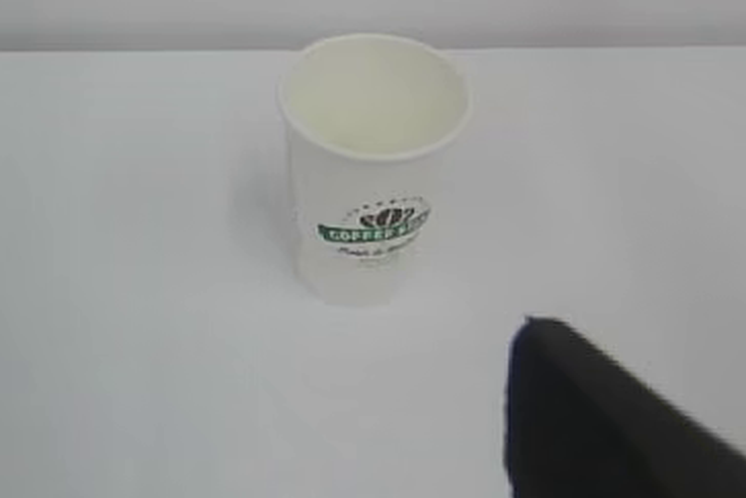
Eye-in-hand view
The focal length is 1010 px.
(1) would 21 inches of forward travel leave the gripper short of the paper cup
(Y/N)
Solution: N
(2) Is the paper cup to the gripper's left or to its right?
Solution: right
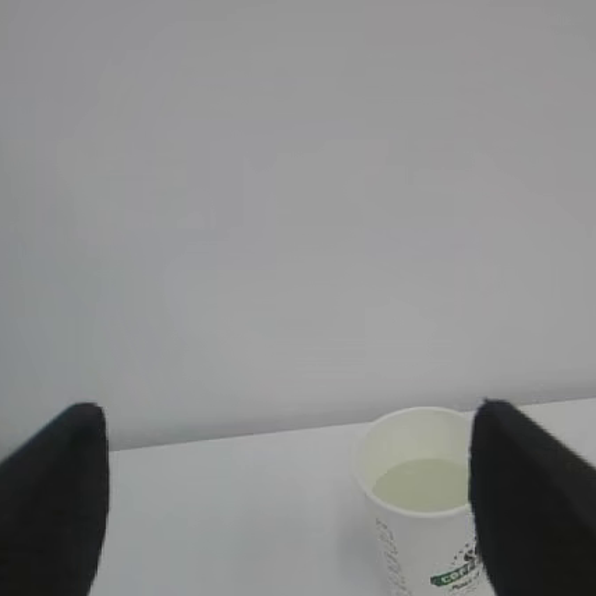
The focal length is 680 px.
(3) would 4.1 inches of forward travel leave the gripper short of the paper cup located at (415, 520)
(Y/N)
Solution: Y
(4) Is the paper cup located at (415, 520) to the gripper's left or to its right?
Solution: right
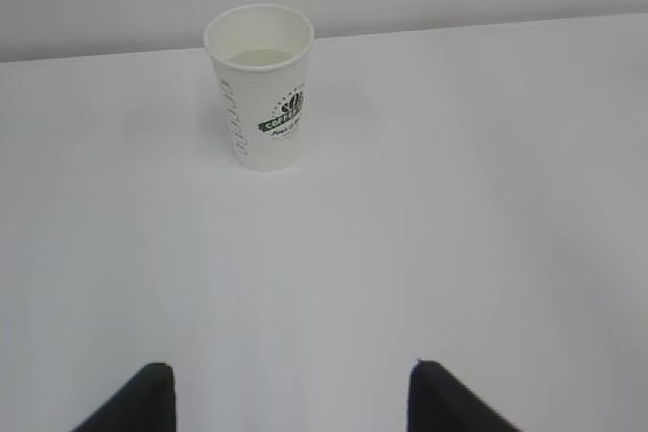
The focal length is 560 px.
(5) would 25 inches of forward travel leave the gripper short of the paper cup
(Y/N)
Solution: N
(6) Is the paper cup to the gripper's left or to its right?
Solution: left
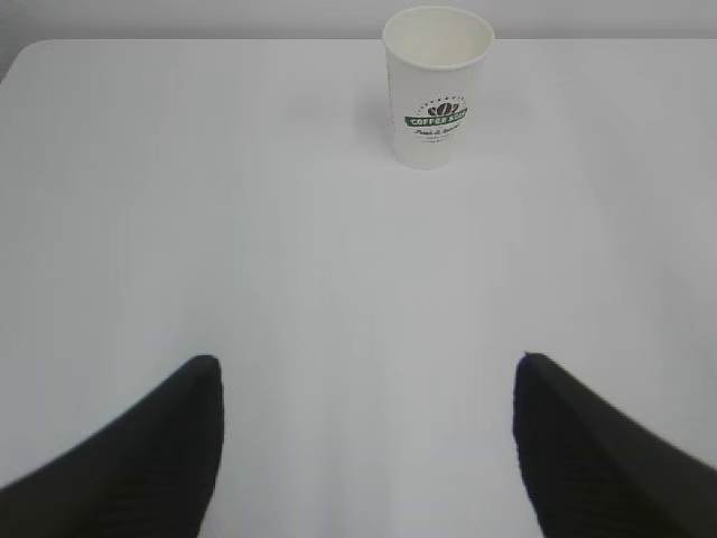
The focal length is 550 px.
(7) would 20 inches of forward travel leave the gripper short of the paper cup
(Y/N)
Solution: N
(8) Is the paper cup to the gripper's left or to its right?
Solution: right
